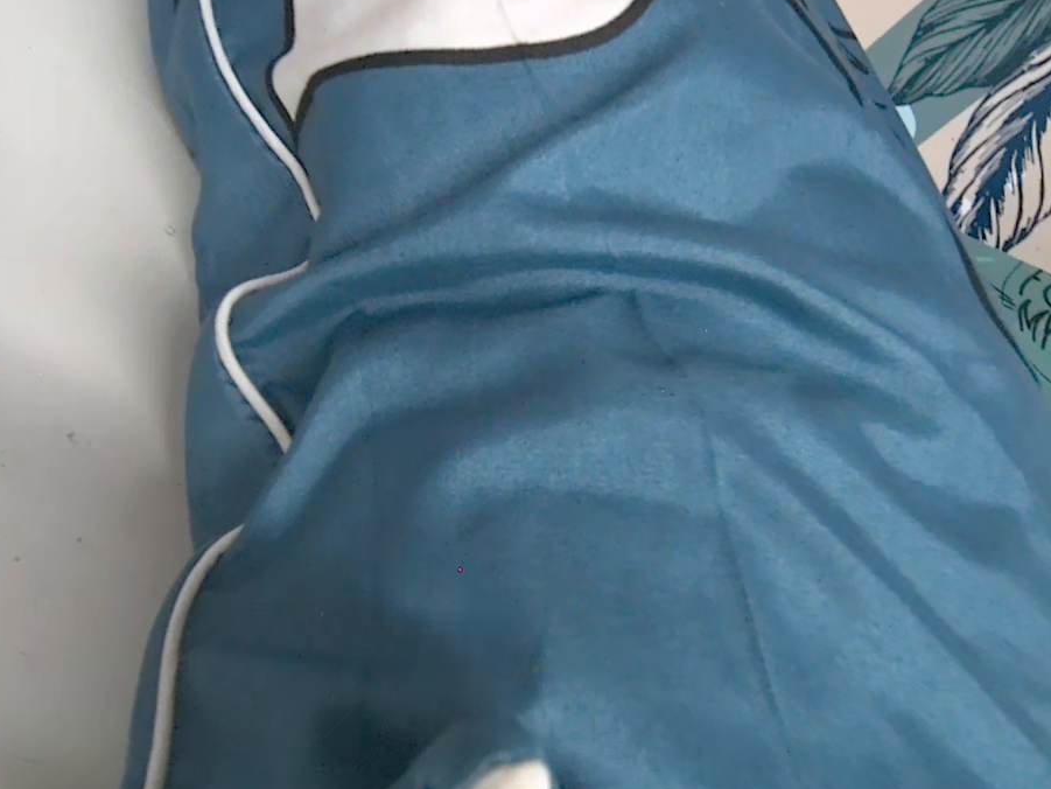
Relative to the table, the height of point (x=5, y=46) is 0.0 centimeters.
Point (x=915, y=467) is 15.2 centimeters above the table.
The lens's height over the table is 20.7 centimeters.
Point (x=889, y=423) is 15.2 centimeters above the table.
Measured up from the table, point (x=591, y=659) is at 13.3 centimeters.
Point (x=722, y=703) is 13.8 centimeters above the table.
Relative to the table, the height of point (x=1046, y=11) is 19.6 centimeters.
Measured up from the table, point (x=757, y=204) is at 15.1 centimeters.
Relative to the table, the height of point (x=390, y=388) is 11.1 centimeters.
